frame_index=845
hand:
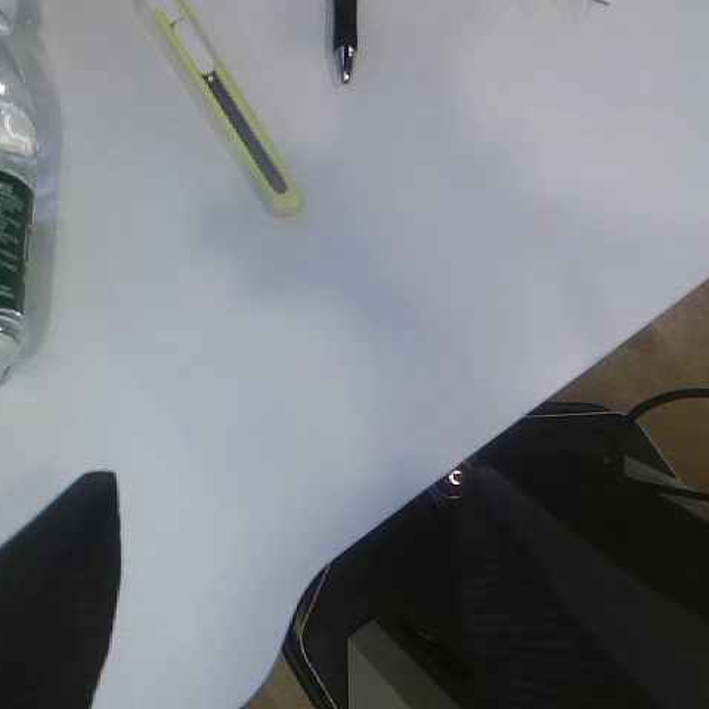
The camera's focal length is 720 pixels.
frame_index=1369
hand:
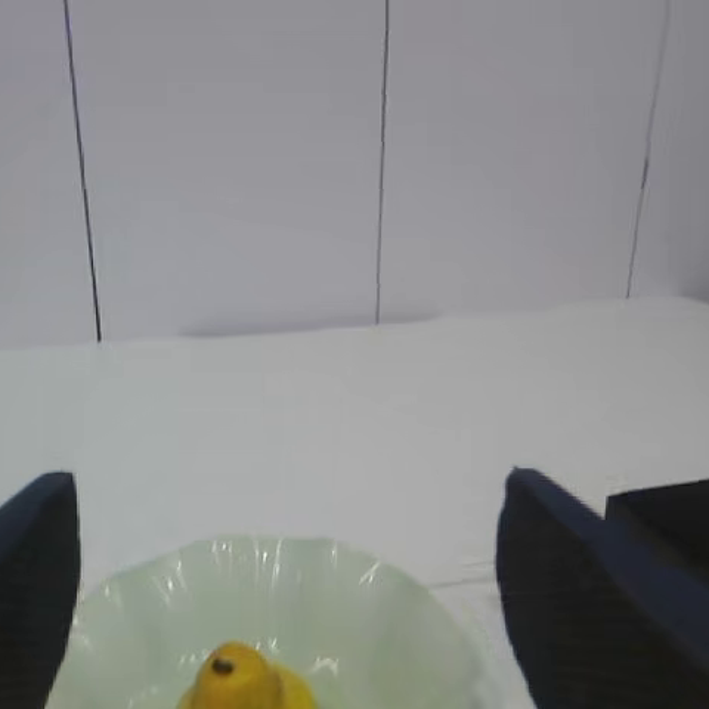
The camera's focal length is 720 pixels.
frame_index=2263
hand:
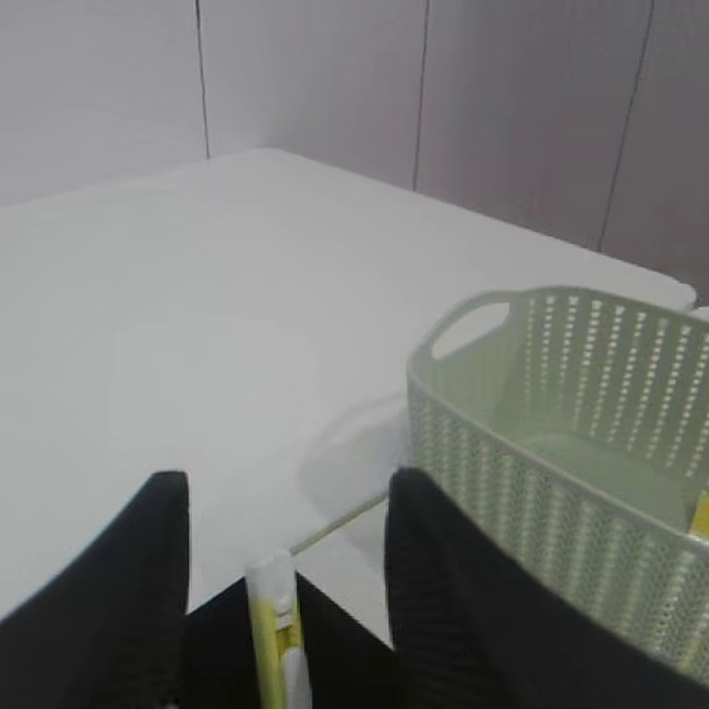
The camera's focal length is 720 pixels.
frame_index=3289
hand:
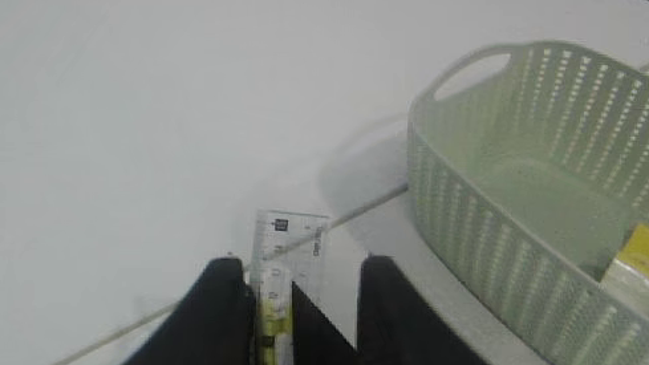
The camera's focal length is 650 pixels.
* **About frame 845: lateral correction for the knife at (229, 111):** 0.025 meters left
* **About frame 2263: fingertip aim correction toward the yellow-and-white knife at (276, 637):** 0.002 meters left; 0.086 meters down
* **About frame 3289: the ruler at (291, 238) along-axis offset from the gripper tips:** 0.127 meters
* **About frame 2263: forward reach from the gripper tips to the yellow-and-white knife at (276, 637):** 0.064 meters
